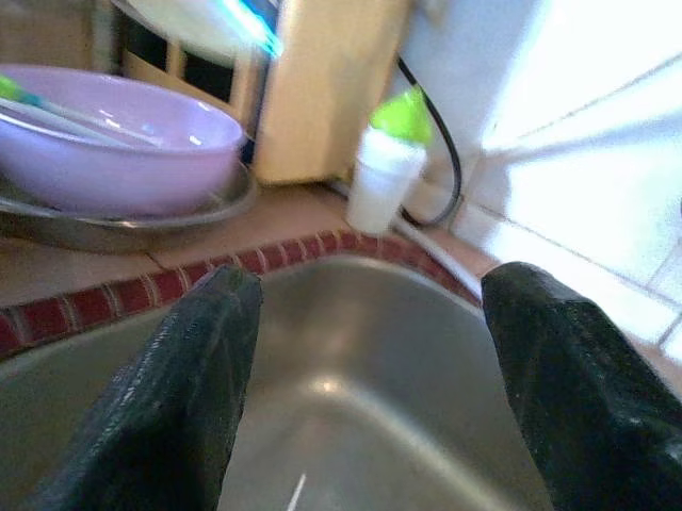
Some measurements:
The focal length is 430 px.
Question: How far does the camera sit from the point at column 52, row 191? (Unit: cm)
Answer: 21.1 centimetres.

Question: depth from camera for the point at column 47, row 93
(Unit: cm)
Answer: 26.6 centimetres.

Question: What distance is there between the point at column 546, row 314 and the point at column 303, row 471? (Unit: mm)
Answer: 304 millimetres.

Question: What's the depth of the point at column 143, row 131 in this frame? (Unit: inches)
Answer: 11.4 inches.

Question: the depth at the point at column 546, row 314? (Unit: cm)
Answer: 7.3 centimetres.

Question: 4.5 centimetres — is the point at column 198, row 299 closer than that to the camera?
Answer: No.

